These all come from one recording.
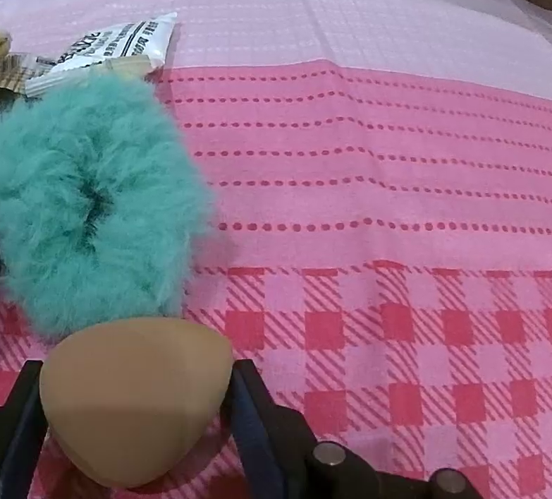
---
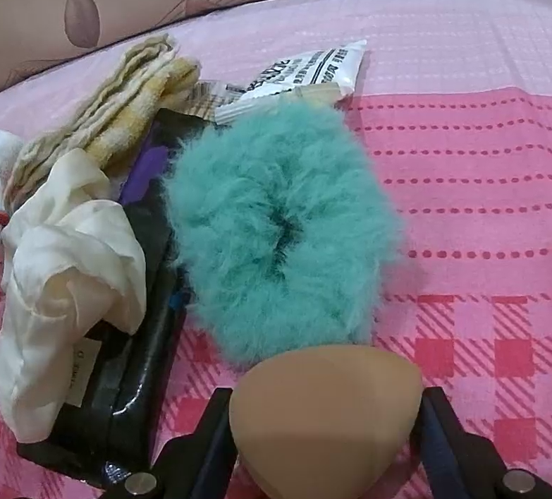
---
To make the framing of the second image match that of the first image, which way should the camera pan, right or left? right
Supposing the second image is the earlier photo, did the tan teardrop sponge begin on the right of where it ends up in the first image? yes
